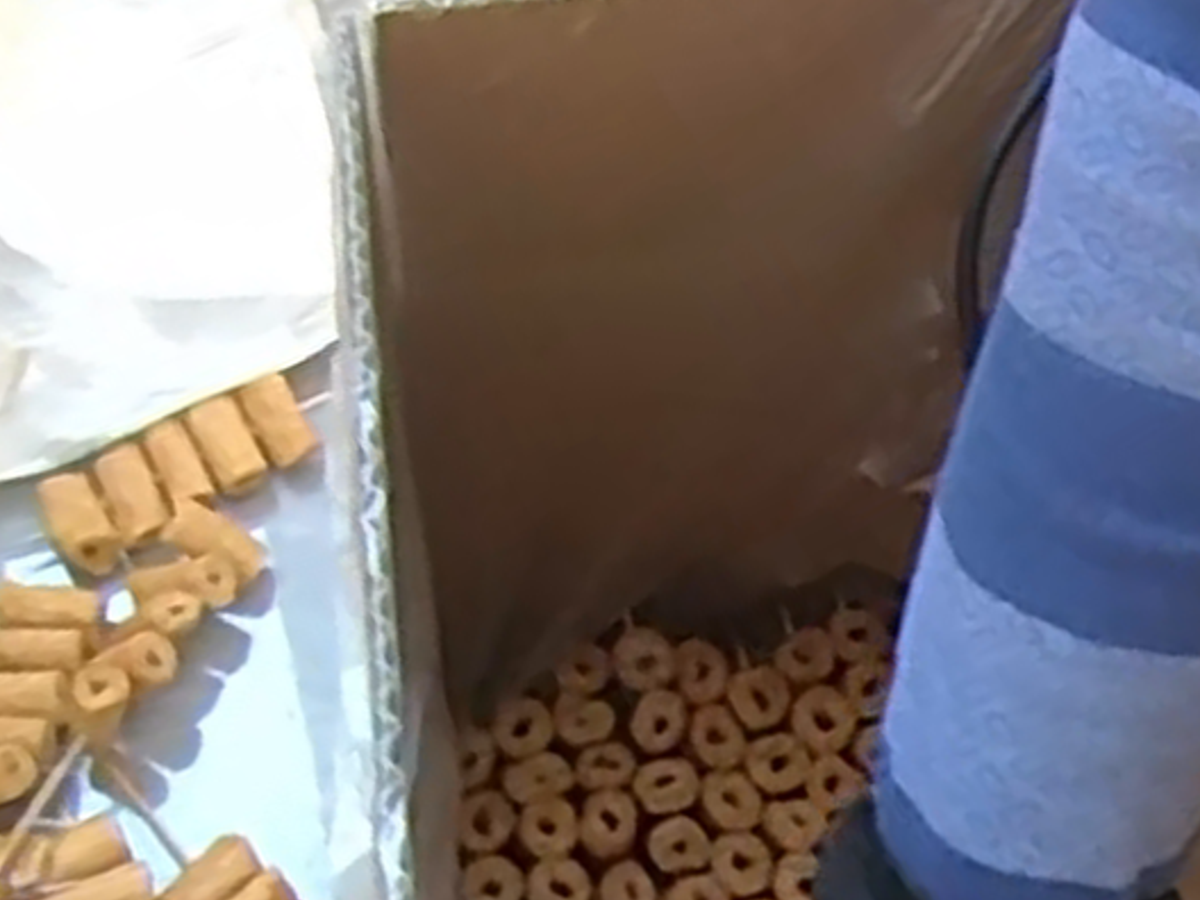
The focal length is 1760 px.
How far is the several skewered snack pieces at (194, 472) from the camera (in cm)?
64.5
